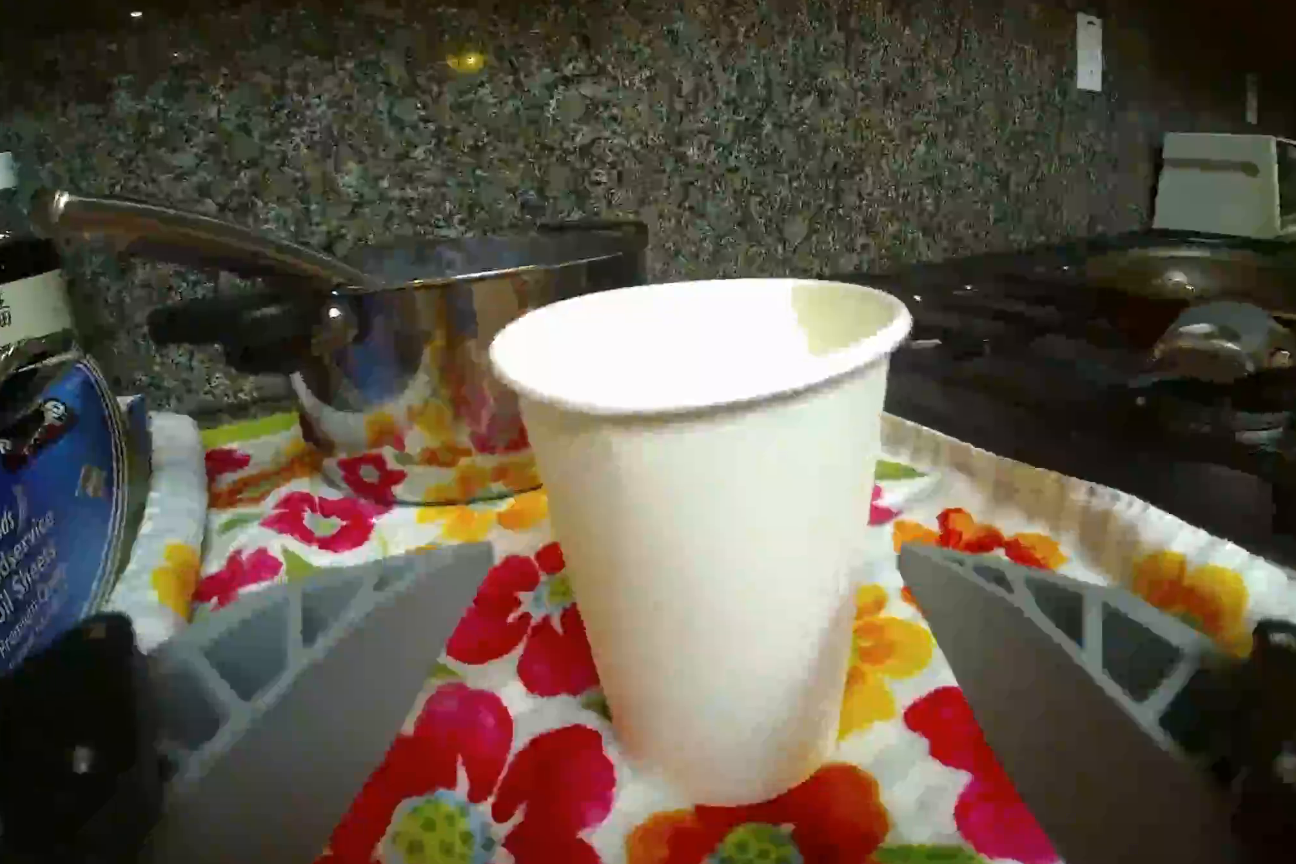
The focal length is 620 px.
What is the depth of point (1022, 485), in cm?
24.2
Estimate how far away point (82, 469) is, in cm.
19.1
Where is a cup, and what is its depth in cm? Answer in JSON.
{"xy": [710, 527], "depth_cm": 10.1}
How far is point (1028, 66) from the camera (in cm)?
78.6
